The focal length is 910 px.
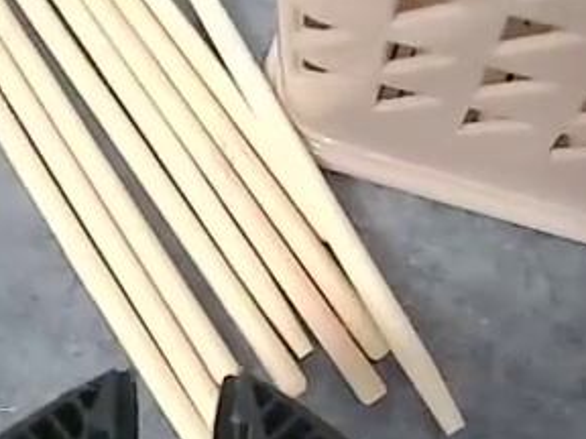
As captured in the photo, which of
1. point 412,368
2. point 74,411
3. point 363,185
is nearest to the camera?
point 74,411

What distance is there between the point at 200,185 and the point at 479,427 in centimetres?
7.6

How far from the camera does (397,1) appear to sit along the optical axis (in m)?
0.141

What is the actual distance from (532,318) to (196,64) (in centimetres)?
9.1

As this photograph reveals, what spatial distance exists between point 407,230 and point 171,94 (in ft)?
0.198

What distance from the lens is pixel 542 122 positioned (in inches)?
6.38

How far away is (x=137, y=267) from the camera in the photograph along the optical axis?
0.638 ft

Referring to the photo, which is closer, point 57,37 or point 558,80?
point 558,80

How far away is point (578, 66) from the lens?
143 mm

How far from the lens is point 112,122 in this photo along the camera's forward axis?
0.670 ft

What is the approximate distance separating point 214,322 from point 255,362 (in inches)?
0.49

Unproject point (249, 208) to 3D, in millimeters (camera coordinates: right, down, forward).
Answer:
(-9, -2, 197)

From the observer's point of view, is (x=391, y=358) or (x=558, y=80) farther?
(x=391, y=358)

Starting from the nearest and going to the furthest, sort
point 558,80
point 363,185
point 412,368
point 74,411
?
point 74,411, point 558,80, point 412,368, point 363,185

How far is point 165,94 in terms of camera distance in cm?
20.5

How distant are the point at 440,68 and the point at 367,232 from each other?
54 mm

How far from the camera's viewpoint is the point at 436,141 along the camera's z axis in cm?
18.2

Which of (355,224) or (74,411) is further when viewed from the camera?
(355,224)

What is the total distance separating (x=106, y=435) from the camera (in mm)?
115

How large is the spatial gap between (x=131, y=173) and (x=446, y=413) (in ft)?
0.280

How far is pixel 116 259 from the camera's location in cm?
19.5

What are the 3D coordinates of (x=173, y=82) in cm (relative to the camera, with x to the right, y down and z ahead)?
(-2.7, -3.1, 20.6)

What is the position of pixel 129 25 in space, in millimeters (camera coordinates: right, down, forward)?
(-38, -45, 212)
